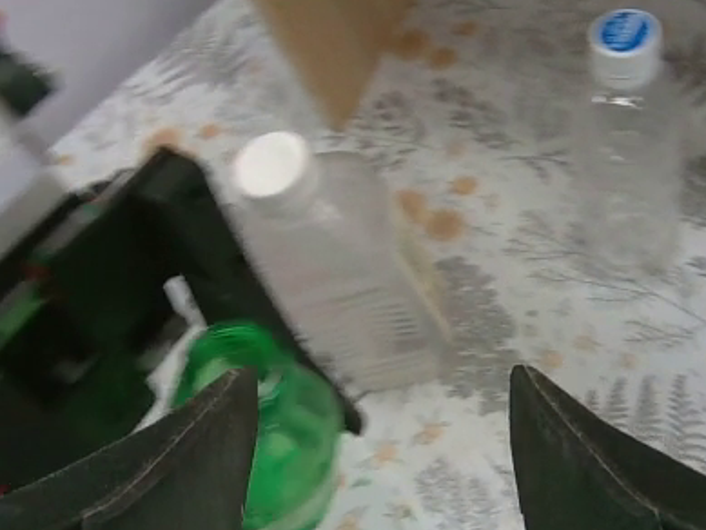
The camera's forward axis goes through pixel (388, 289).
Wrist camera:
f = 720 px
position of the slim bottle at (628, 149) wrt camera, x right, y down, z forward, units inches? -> 4.9, -2.9, 14.6
